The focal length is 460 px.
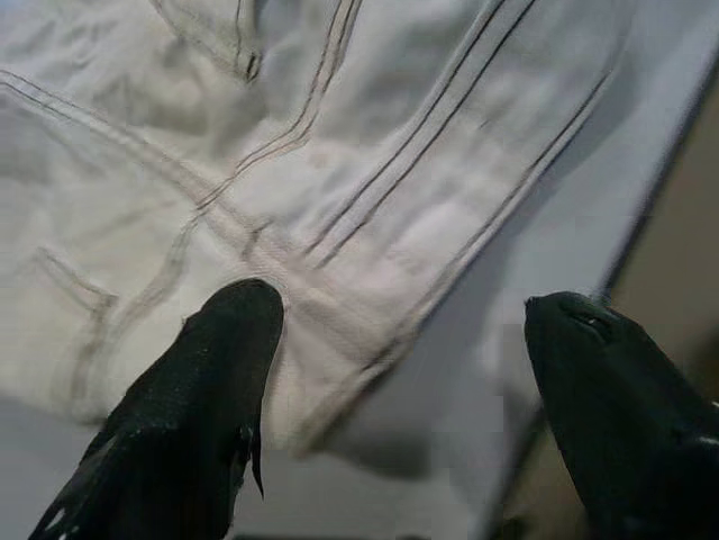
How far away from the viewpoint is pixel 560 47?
4.29 inches

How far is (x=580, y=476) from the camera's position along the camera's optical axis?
0.253 ft

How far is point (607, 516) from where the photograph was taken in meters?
0.07

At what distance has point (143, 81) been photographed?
0.20m

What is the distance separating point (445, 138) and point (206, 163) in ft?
0.35

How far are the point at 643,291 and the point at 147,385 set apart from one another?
0.11 m

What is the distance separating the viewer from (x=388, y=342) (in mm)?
122

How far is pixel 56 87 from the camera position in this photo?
248 mm

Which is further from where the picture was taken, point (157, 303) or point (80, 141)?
point (80, 141)

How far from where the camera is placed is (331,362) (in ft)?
0.42

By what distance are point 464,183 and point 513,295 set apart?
0.03 metres

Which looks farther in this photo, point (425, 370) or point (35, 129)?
point (35, 129)

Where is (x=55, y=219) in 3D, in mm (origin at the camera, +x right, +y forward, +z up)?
(-176, 262, 30)

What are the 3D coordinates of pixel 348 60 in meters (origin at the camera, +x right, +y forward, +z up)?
(-0.003, 0.124, 0.058)

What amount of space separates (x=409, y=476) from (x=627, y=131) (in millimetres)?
109

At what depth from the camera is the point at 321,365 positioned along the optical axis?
0.424 feet

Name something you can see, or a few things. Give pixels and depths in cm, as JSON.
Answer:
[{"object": "hem", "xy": [372, 281], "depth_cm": 11.9}]

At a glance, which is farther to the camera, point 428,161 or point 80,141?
point 80,141
